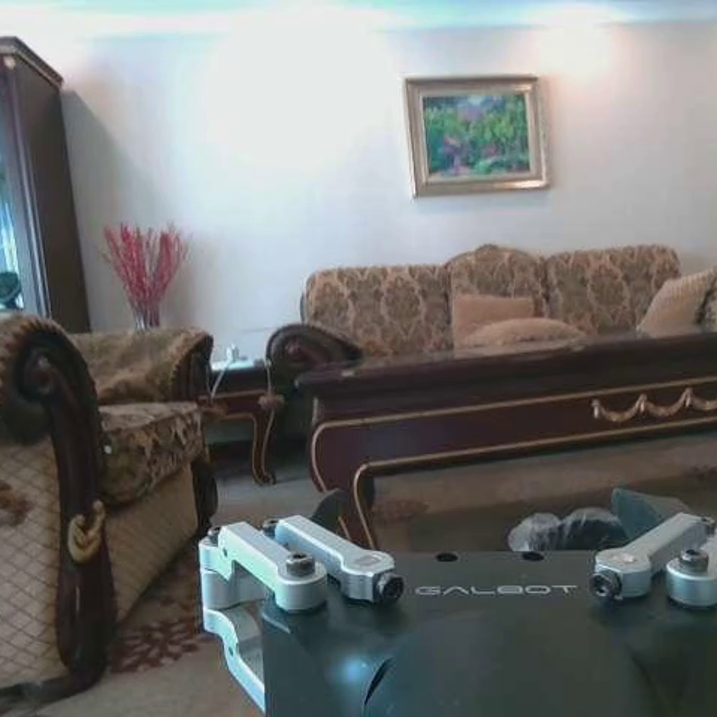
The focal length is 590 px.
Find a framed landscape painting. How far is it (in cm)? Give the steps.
Location: (478, 141)
Edge pixels: (410, 137), (542, 129)
Size in the image = √((542 - 410)² + (137 - 129)²) = 132 px
Physical size ≈ 77.9 cm
Distance = focal length · physical size / size in the image = 590 · 77.9 / 132 = 348.2 cm
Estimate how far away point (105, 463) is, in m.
1.16
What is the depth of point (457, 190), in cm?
337.9
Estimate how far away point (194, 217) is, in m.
3.18
